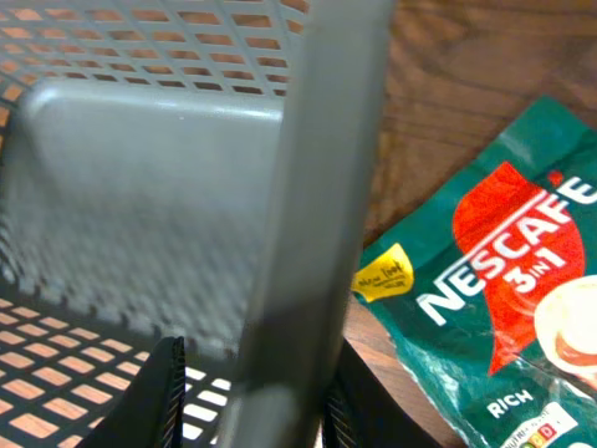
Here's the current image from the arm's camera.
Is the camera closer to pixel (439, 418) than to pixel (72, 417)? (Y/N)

N

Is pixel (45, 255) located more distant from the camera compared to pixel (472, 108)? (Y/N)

Y

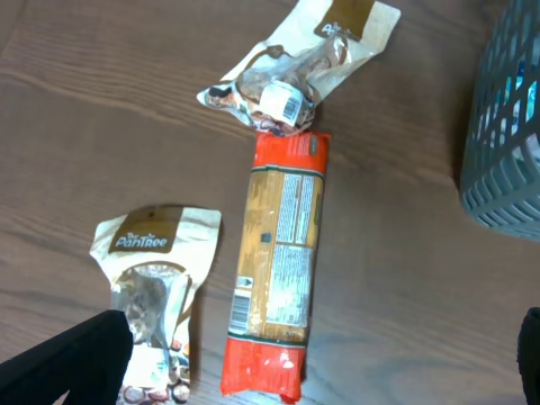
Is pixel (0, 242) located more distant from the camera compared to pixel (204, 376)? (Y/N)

Y

